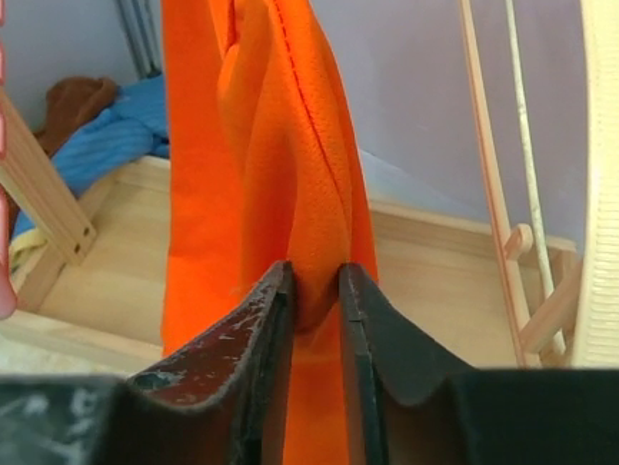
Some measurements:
Can you see whether the spot at pixel 389,27 or the spot at pixel 20,62 is farther from the camera? Reply in plain English. Answer: From the camera's viewpoint, the farther of the spot at pixel 389,27 and the spot at pixel 20,62 is the spot at pixel 20,62.
From where this photo was taken, how far away is the spot at pixel 289,281 in centimeters? Round it. Reply in plain English. Answer: Measured from the camera, the spot at pixel 289,281 is 13 cm away.
Identify the one closer to the camera: the spot at pixel 55,50 or the spot at pixel 375,334. Reply in plain English. Answer: Of the two, the spot at pixel 55,50 and the spot at pixel 375,334, the one nearest the camera is the spot at pixel 375,334.
Can you tell how far the spot at pixel 139,378 is from the camera in centimeters? Round it. Reply in plain English. Answer: The spot at pixel 139,378 is at a depth of 8 cm.
What's the distance to the spot at pixel 422,314 from the camera position in centimeters? Round it. Reply in plain English. Answer: The range from the camera to the spot at pixel 422,314 is 60 cm.
How far apart are the spot at pixel 20,62 and the spot at pixel 289,281 in real space, point to point in centimeters? Round it. Reply in plain English. Answer: Taking depth into account, the spot at pixel 20,62 and the spot at pixel 289,281 are 71 cm apart.
